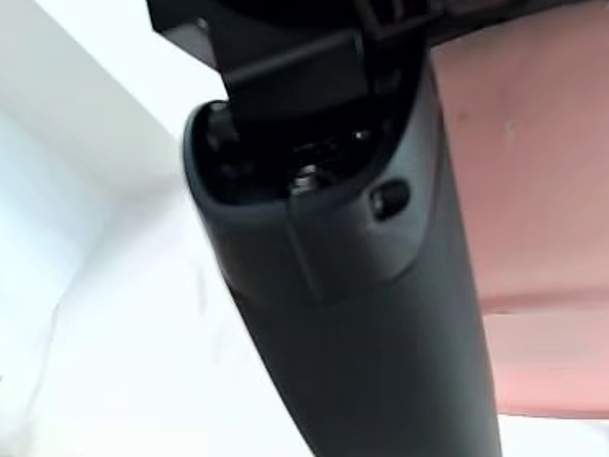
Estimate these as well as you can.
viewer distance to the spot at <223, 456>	0.450 m
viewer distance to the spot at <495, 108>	0.073 m
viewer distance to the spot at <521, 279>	0.076 m
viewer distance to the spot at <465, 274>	0.062 m
